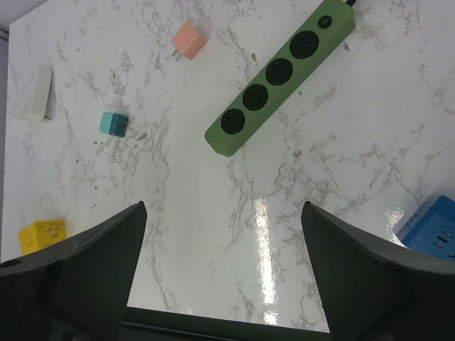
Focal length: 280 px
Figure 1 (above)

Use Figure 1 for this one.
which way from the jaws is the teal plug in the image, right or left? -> Left
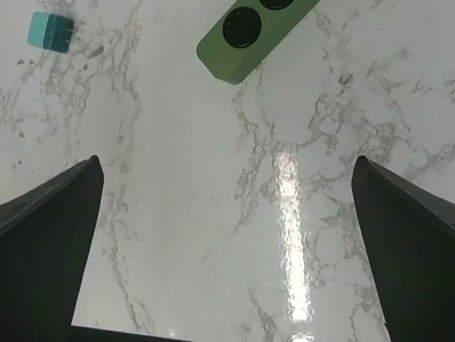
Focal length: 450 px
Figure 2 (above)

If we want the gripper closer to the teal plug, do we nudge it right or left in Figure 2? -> Left
